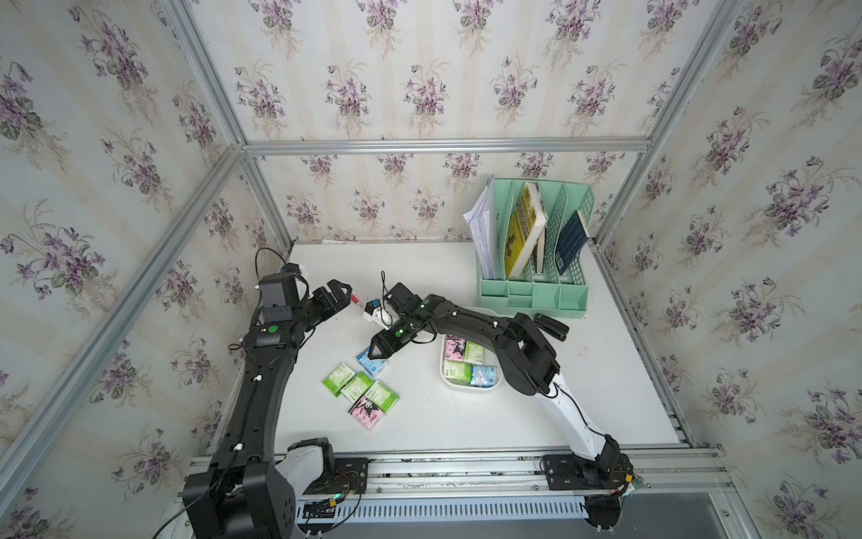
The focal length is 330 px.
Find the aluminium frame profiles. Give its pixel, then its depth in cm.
(658, 372), 96.3 cm
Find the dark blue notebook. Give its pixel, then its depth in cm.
(568, 247), 108.7 cm
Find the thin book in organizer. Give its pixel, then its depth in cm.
(540, 251), 105.3 cm
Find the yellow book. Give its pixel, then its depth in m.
(520, 249), 0.996 m
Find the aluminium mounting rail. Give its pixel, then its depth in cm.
(663, 471), 77.0 cm
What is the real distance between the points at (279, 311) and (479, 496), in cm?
58.5
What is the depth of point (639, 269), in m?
1.066
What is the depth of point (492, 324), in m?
0.623
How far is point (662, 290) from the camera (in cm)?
94.9
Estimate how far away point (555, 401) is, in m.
0.609
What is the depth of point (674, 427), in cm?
83.7
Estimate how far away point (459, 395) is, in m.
0.869
